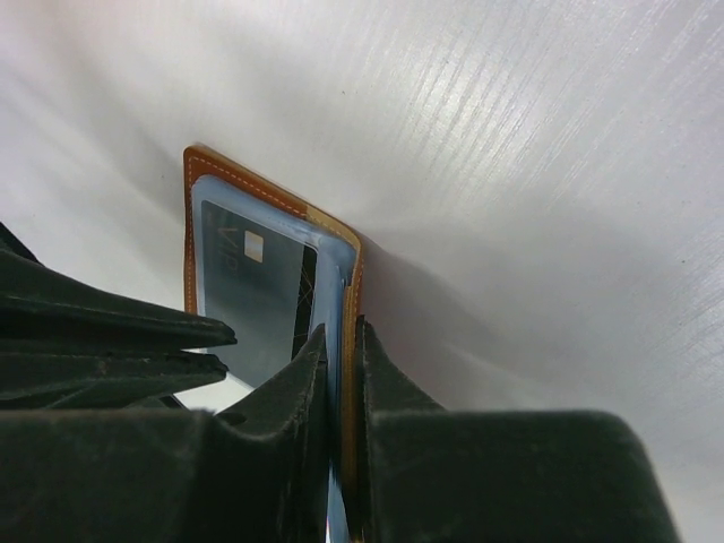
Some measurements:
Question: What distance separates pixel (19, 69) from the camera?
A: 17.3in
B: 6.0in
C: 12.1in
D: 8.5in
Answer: D

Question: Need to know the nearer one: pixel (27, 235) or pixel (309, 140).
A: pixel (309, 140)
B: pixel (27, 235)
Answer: A

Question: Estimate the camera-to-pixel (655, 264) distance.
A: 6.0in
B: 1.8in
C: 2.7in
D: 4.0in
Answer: D

